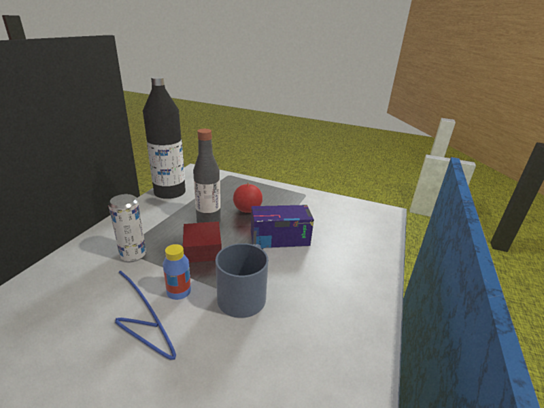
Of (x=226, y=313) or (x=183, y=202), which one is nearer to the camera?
(x=226, y=313)

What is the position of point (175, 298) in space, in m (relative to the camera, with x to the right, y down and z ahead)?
(-0.176, 0.171, 0.612)

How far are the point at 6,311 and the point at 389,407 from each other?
0.628 metres

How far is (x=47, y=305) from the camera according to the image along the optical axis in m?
0.587

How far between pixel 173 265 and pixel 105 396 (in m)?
0.206

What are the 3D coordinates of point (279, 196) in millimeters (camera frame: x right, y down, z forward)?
(23, -21, 975)

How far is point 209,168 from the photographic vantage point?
753mm

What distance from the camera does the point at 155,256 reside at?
717mm

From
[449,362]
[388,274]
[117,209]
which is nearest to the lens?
[449,362]

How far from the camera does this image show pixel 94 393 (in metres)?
0.460

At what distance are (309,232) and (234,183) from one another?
36.5 centimetres

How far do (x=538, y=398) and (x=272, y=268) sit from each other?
1.576 metres

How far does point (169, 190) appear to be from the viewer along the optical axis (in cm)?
91.9

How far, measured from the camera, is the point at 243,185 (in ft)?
2.848

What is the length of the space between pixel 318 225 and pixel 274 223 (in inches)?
6.66

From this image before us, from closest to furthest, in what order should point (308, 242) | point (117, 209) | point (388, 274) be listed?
point (117, 209) → point (388, 274) → point (308, 242)

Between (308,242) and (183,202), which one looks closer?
(308,242)

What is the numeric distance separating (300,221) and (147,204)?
0.430 metres

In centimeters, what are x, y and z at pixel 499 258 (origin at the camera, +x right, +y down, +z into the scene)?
(158.1, 38.0, 234.5)

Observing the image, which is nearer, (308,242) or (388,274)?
(388,274)

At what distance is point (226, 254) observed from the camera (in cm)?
61.0

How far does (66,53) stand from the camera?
90.9cm

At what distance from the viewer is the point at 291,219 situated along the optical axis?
73.5cm
